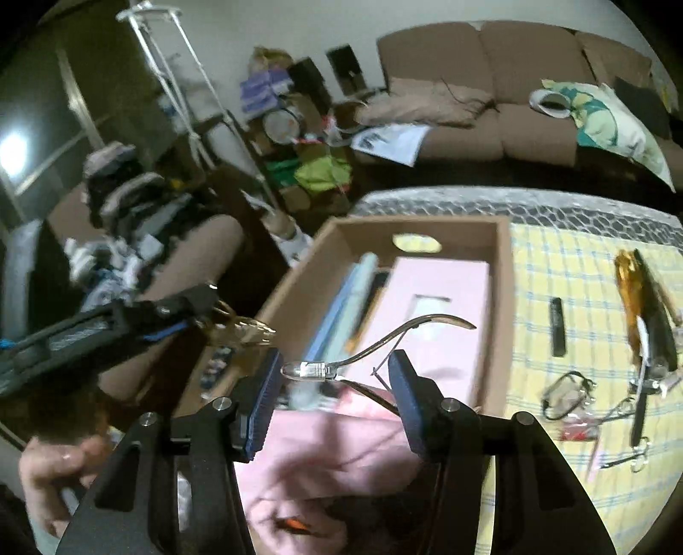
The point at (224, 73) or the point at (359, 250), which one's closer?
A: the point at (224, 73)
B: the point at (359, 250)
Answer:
B
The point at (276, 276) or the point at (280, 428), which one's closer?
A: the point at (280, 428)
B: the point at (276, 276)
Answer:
A
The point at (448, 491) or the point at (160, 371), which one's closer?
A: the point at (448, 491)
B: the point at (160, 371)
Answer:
A
